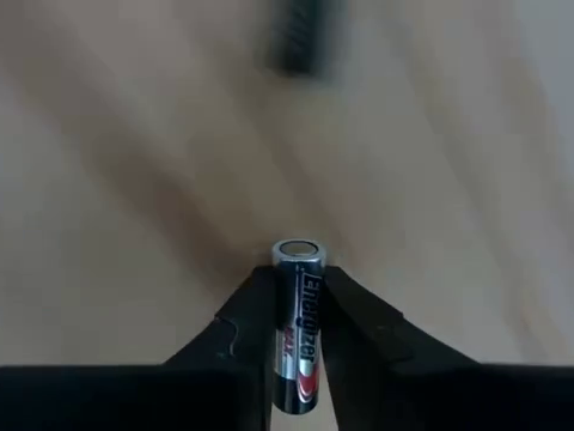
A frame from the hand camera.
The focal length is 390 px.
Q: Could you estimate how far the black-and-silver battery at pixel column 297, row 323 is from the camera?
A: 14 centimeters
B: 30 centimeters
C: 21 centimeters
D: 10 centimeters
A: D: 10 centimeters
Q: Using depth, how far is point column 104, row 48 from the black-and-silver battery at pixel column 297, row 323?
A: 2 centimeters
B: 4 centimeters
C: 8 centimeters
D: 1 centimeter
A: C: 8 centimeters
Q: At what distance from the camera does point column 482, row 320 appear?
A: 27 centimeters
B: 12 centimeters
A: B: 12 centimeters
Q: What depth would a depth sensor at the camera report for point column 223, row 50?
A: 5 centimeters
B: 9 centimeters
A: B: 9 centimeters
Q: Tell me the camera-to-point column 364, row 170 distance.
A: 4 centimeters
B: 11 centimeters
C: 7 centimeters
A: B: 11 centimeters
